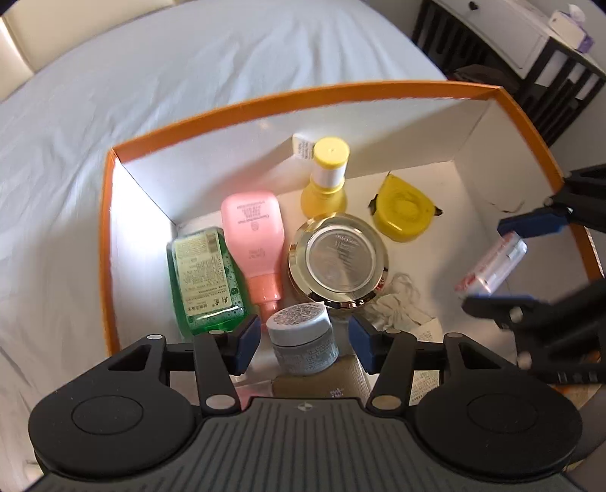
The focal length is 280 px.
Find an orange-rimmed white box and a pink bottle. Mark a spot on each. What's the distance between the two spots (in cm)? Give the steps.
Orange-rimmed white box: at (265, 104), depth ≈ 14.8 cm
Pink bottle: at (254, 235), depth ≈ 19.1 cm
Difference in the image plane ≈ 7.6 cm
Depth difference = 19.1 − 14.8 = 4.3 cm
Distance = √(difference in the image plane² + depth difference²) = √(7.6² + 4.3²) = 8.7 cm
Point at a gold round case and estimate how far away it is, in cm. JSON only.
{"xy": [337, 261], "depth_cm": 19.4}
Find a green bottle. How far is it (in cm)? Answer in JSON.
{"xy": [205, 276], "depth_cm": 18.8}
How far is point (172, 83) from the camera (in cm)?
31.0
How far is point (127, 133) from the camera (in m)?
0.279
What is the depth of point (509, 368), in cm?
6.2
